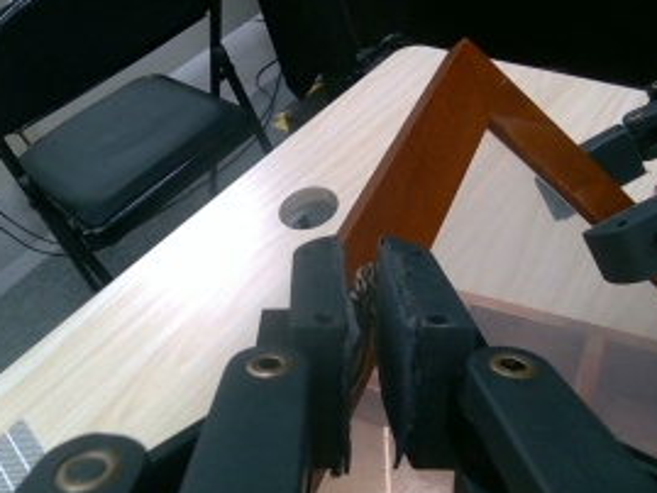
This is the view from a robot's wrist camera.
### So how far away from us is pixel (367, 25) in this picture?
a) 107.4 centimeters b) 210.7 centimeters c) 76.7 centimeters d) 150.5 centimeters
d

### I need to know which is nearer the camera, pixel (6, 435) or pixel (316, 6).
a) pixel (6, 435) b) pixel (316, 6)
a

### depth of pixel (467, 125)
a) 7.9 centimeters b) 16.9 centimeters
b

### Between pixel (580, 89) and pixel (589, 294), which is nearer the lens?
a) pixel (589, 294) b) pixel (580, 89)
a

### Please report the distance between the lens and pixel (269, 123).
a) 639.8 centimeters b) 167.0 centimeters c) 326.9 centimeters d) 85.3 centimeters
b

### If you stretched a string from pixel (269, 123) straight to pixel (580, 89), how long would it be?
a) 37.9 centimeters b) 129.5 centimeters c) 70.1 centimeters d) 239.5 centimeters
b

